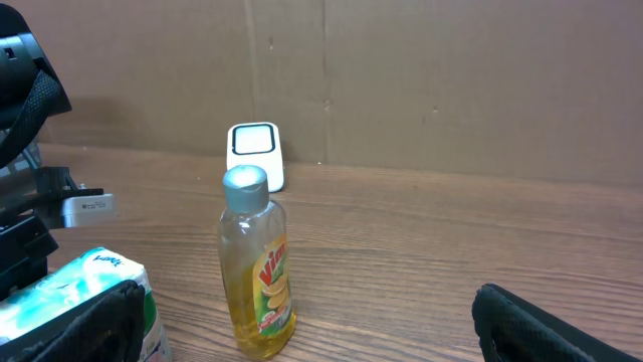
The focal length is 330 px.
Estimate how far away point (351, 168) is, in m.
0.63
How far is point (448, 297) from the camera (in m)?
0.33
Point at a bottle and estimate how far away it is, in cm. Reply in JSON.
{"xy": [253, 246], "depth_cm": 23.4}
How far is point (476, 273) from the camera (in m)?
0.36
